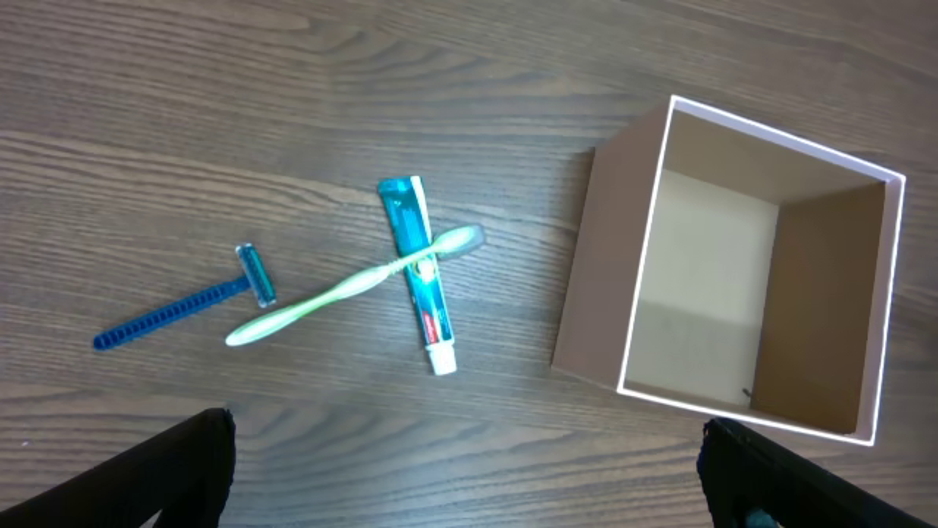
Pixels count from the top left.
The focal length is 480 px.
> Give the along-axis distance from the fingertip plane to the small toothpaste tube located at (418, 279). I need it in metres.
0.228 metres from the fingertips.
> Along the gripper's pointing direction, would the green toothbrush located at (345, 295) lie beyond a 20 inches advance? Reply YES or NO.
NO
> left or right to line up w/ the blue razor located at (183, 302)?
Left.
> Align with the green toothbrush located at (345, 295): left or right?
Pretty sure it's left.
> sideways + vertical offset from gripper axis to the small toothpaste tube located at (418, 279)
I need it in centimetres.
Move 3.6 centimetres left and 8.5 centimetres down.
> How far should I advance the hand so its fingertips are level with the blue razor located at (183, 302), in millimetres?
About 199 millimetres.
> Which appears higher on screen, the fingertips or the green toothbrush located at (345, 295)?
In the picture, the green toothbrush located at (345, 295) appears higher than the fingertips.
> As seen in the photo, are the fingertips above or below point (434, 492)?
In the photo, the fingertips are above point (434, 492).
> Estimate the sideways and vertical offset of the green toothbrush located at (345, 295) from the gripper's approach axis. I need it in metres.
Move the gripper 0.087 metres left and 0.093 metres down.
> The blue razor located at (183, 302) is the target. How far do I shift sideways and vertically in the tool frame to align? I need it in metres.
The sideways and vertical offset from the gripper's axis to the blue razor located at (183, 302) is 0.190 metres left and 0.088 metres down.
